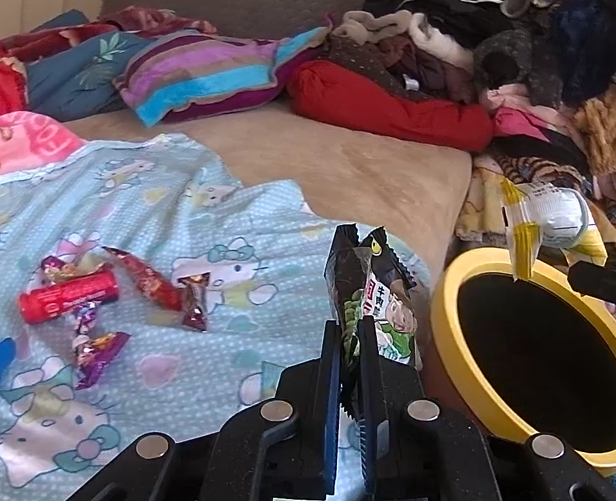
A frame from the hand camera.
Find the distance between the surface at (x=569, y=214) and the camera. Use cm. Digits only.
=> 14.7
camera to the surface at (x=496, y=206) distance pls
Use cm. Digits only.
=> 87.3
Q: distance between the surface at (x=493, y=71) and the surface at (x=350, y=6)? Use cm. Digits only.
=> 79.4
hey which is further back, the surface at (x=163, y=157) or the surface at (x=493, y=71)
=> surface at (x=493, y=71)
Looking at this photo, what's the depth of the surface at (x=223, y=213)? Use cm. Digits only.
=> 46.4
